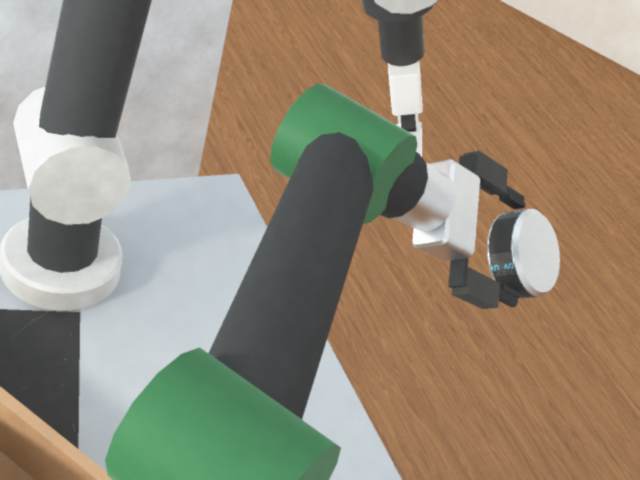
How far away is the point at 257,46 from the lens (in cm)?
338.9

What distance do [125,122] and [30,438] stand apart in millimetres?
629

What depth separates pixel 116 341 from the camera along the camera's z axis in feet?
3.532

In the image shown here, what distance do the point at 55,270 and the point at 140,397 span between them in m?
0.655

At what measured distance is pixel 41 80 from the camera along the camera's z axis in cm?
131.2

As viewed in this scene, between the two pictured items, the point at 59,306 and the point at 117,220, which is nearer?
the point at 59,306

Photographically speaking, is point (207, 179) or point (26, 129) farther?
point (207, 179)

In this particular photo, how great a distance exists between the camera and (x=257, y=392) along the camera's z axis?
48.2 centimetres

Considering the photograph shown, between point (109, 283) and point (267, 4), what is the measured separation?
2.693m

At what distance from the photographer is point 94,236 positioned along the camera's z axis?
3.542 ft

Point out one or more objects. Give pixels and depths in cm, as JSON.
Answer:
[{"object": "can", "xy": [523, 252], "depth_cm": 91.9}]

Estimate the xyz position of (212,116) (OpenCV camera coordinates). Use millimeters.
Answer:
(-329, -378, 3009)

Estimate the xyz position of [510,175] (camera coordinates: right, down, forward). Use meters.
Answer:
(0.611, -0.207, 3.153)

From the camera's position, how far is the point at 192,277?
1.180m

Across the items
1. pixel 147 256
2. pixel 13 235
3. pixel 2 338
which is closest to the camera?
pixel 2 338

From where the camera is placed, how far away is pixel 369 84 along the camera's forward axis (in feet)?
11.070

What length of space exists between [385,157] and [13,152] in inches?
31.89

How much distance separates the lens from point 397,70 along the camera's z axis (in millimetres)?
1093
